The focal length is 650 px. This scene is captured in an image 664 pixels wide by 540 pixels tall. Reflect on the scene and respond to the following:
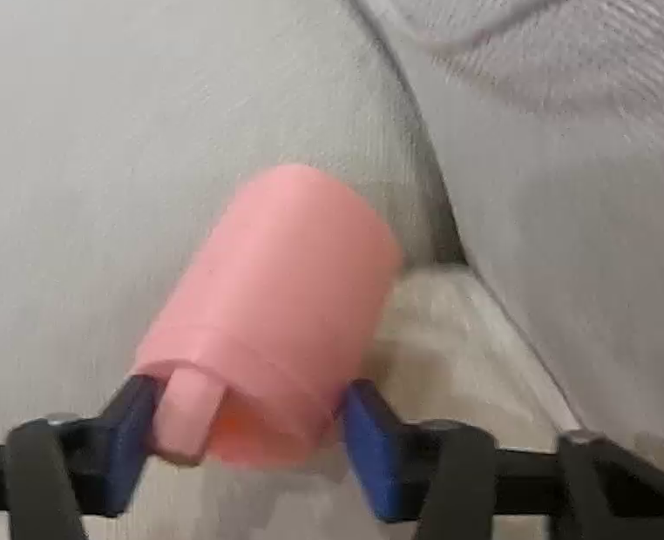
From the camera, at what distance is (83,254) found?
0.840 ft

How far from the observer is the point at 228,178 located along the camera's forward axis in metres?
0.256

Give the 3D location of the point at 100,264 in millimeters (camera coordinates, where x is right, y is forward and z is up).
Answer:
(-95, 255, 2)

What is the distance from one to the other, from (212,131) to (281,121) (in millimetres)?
29

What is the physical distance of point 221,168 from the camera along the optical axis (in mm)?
257

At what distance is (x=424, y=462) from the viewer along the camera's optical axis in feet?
0.327

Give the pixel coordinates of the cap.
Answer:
(288,298)

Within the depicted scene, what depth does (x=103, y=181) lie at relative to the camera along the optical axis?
259 mm

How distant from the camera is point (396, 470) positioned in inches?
3.88

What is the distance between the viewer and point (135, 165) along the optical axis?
260 mm

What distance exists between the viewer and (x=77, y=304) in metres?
0.254

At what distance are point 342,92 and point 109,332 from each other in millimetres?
137

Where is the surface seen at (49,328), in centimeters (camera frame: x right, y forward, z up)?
(-11.8, 25.3, -2.6)
